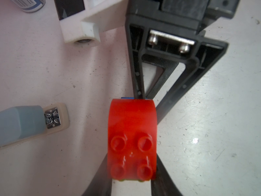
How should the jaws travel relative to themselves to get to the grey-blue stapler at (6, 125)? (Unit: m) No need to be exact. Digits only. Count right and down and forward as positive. (-0.13, -0.01, 0.03)
